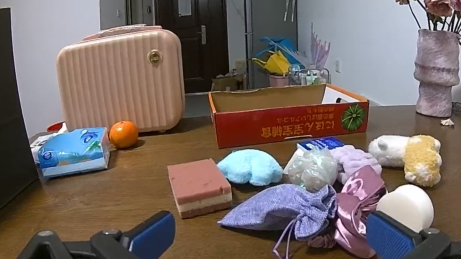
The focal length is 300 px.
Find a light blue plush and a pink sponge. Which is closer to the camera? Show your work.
Light blue plush: at (251, 167), depth ≈ 42.1 cm
Pink sponge: at (199, 187), depth ≈ 36.7 cm
Depths: 36.7 < 42.1
Answer: pink sponge
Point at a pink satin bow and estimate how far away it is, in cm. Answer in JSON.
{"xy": [355, 209], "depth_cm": 28.1}
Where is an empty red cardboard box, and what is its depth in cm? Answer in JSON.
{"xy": [291, 120], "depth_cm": 59.0}
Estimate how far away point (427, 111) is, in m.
0.763
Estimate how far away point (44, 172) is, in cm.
43.5
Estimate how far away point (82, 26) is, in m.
2.314
